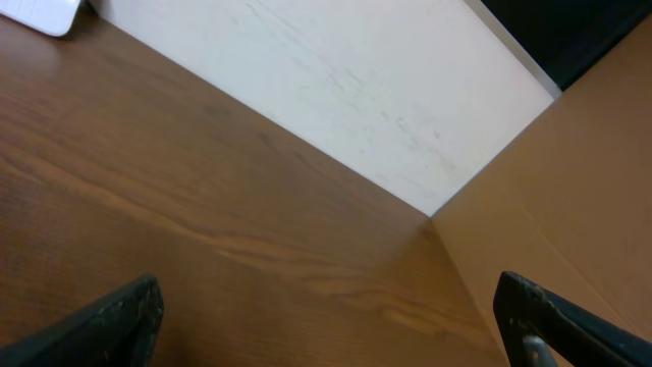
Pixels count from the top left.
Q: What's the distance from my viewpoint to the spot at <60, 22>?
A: 375 mm
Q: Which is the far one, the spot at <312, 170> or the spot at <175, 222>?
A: The spot at <312, 170>
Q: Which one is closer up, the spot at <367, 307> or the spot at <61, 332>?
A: The spot at <61, 332>
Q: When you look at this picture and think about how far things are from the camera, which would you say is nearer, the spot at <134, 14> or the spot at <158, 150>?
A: The spot at <158, 150>
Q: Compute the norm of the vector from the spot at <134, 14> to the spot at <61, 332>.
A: 563 mm
